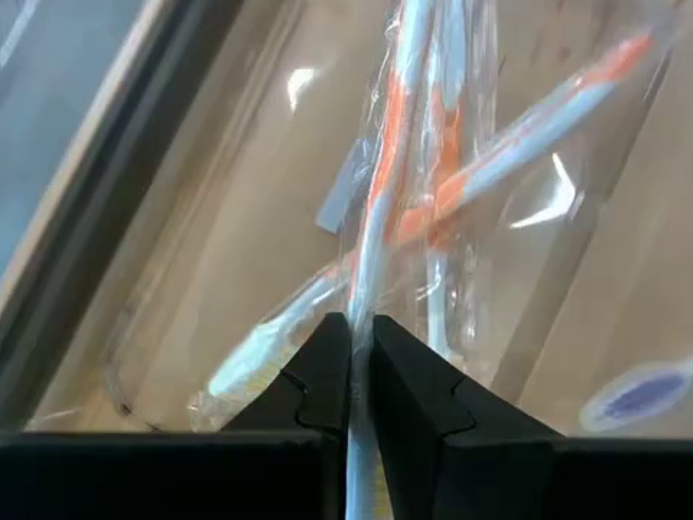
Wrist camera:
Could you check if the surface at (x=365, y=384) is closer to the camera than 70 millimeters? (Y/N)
N

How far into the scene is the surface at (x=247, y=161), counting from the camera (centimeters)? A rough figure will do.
Estimated at 18 centimeters.

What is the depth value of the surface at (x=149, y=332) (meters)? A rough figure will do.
Maybe 0.18 meters.

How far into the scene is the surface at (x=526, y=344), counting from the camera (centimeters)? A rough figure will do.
Depth: 16 centimeters.

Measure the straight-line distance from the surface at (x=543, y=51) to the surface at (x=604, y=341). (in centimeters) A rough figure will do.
The distance is about 10 centimeters.

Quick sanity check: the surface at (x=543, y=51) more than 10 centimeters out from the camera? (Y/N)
Y

